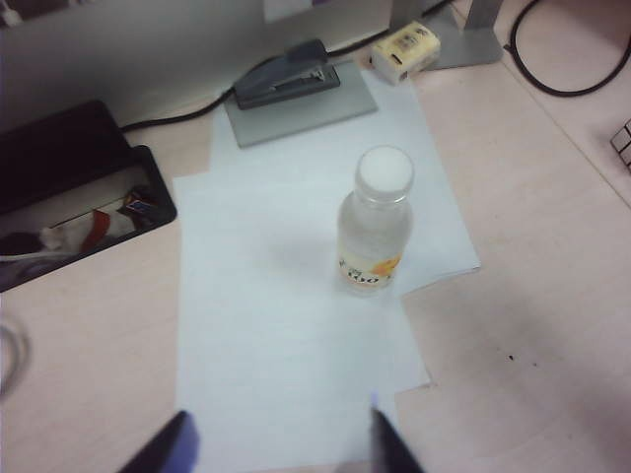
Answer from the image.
(1) Determine the physical width of the stapler at pixel (301, 73). Answer in mm. Just the number.
Solution: 51
(2) Camera distance of the bottle (mm)? Just the number.
Solution: 322
(3) What is the longest measurement of the stapler at pixel (301, 73) (mm)? Just the number.
Solution: 117
